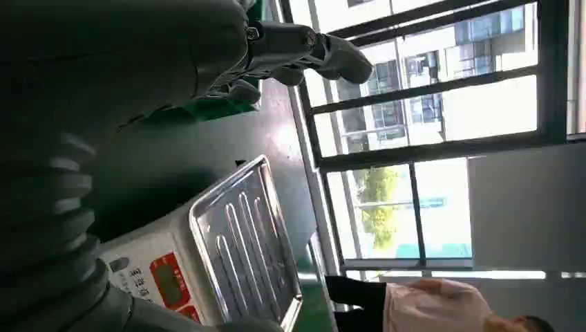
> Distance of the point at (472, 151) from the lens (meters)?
Its depth is about 2.543 m.
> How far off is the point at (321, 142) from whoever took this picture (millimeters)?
Its depth is about 2998 mm.
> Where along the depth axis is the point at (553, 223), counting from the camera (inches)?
Estimated at 93.8 in.
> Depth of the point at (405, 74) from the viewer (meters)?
It's 2.589 m away.
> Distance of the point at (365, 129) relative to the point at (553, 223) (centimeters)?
Approximately 171.1 cm.
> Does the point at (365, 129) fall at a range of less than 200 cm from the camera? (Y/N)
N
